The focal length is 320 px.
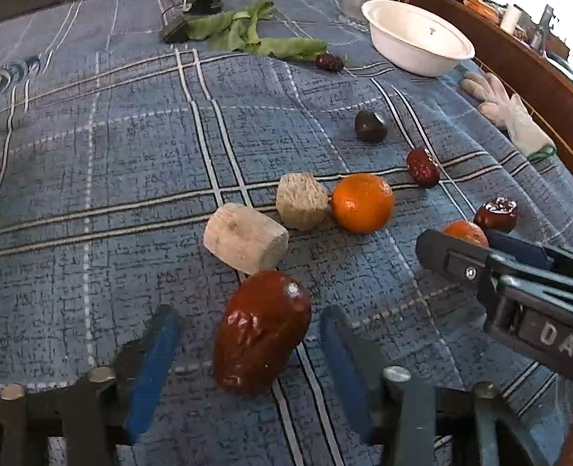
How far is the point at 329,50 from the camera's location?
0.319 metres

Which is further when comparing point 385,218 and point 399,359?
point 385,218

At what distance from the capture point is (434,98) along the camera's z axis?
11.69 inches

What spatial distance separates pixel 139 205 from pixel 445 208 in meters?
0.187

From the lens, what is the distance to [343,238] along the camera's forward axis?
0.539 ft

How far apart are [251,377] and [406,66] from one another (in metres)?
0.360

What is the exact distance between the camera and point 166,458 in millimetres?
88

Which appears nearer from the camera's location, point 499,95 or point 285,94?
point 285,94

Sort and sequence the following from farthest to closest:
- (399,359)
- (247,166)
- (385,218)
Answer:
(247,166), (385,218), (399,359)

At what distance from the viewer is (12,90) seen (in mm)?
193

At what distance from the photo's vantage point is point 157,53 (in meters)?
0.241

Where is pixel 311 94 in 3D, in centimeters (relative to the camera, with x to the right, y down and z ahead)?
(2.2, -11.0, 23.7)

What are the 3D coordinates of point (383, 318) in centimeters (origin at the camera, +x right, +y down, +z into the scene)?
(4.6, 3.9, 14.1)

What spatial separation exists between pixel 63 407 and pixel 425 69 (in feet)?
1.337

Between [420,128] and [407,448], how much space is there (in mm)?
236

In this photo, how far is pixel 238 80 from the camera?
0.233m

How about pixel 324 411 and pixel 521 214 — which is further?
pixel 521 214

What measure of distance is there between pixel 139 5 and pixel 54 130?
13.55 inches

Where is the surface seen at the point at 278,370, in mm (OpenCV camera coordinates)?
(-2, 49, 106)

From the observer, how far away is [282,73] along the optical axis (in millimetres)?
236

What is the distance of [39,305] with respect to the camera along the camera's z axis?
0.109m

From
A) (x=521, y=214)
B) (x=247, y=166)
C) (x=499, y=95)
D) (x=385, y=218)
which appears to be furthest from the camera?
(x=499, y=95)

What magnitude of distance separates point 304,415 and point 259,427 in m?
0.018
